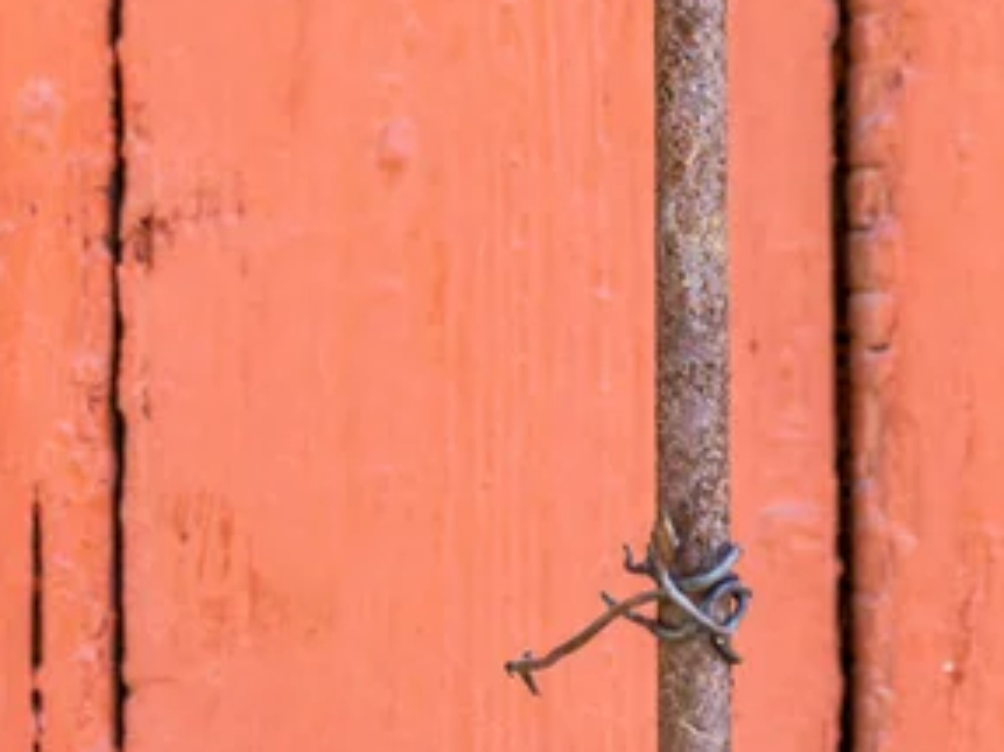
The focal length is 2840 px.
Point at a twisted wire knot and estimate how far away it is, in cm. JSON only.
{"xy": [673, 606], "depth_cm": 47.5}
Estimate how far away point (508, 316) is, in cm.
63.5
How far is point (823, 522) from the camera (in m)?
0.631
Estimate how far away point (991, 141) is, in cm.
62.8
